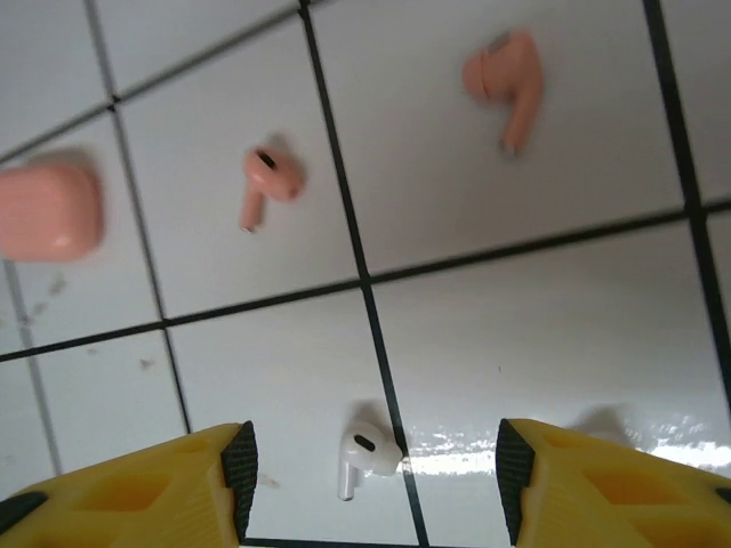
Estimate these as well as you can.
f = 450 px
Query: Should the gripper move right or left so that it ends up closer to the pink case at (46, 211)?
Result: Left
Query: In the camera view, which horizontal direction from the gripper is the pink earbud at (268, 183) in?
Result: Left
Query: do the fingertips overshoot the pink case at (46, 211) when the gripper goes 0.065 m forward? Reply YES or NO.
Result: NO
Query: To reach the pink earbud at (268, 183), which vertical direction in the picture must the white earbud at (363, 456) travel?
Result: Up
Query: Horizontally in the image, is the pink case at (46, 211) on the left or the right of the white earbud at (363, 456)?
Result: Left
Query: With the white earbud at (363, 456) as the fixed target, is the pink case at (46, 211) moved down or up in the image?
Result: Down
